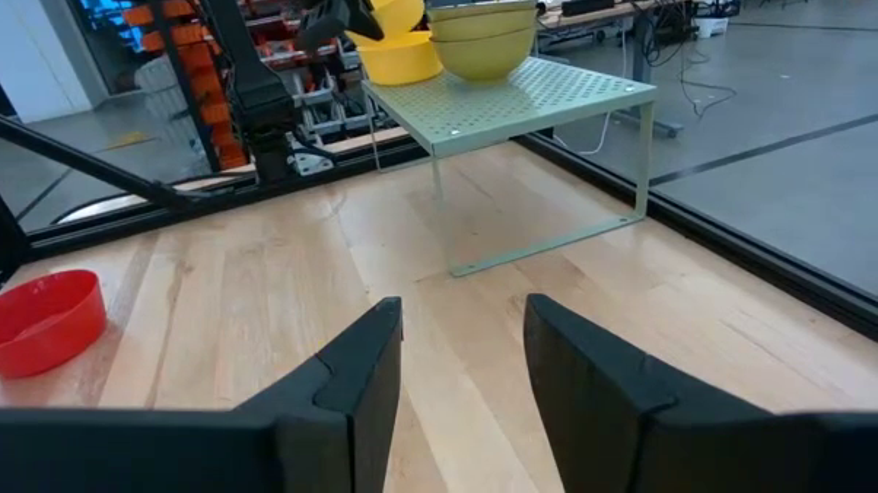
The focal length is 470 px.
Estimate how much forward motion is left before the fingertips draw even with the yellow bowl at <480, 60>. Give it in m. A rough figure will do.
Approximately 0.43 metres

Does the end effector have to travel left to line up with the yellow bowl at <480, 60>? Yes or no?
No

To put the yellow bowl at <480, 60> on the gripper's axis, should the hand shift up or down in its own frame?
Up

